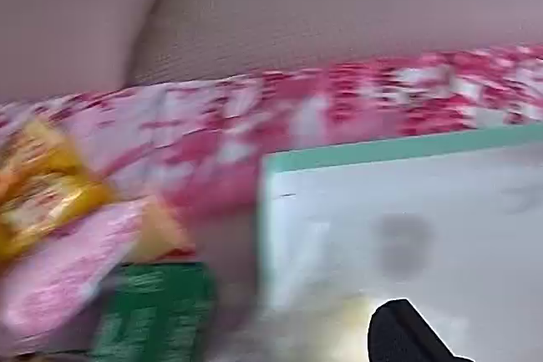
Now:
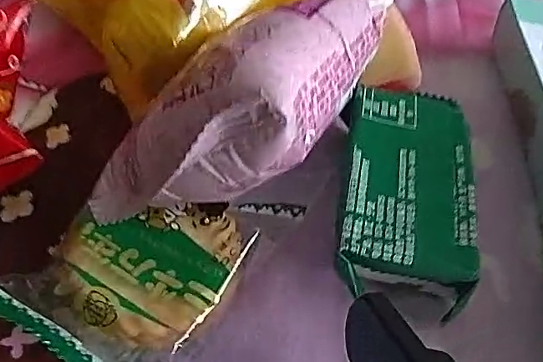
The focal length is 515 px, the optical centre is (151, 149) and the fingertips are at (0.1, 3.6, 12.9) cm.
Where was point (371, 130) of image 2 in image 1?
[125, 298]
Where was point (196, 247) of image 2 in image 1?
out of view
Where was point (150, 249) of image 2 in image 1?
out of view
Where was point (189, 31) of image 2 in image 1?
[14, 248]
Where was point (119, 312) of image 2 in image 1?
out of view
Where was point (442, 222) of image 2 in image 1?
[155, 354]
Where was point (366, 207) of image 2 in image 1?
[107, 349]
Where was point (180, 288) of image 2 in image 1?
out of view
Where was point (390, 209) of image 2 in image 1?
[124, 349]
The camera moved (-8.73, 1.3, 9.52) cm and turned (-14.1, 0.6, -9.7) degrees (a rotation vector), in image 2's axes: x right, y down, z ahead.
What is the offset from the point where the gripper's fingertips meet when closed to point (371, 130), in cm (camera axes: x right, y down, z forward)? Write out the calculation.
Same point in image 1: (125, 298)
Lens distortion: noticeable, but triangulation still works here
Corrected for the turn = (125, 298) rotated by (14.1, -0.6, 9.7) degrees = (107, 161)
Parallax in x = 107 - 371 = -264 px
Pixels from centre = 107 - 151 = -44 px
Depth = (focal length * move right - pixels from centre * move ahead) / parallax = (515 * (-8.73) - (-44) * 9.52) / (-264) = (-4495.95 - (-418.88)) / (-264) = -4077.07 / (-264) = 15.4 cm
Right of the camera ≈ 7.1 cm
Down from the camera ≈ -0.6 cm
Offset = (right, down, depth) - fingertips = (7.1, -0.6, 15.4) - (0.1, 3.6, 12.9) = (7.0, -4.2, 2.5) cm
Is that point where the fingertips would close? no
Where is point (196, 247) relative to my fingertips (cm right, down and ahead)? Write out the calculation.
Same point in image 1: out of view, so can't triangulate
Depth ≈ 13.3 cm
Right of the camera = (x - centre x) * depth / focal length = (196 - 151) * 13.3 / 515 = 1.2 cm
Down from the camera = (y - centre y) * depth / focal length = (247 - 149) * 13.3 / 515 = 2.5 cm
Offset = (right, down, depth) - fingertips = (1.2, 2.5, 13.3) - (0.1, 3.6, 12.9) = (1.1, -1.1, 0.4) cm
Is that point where the fingertips would close? maybe
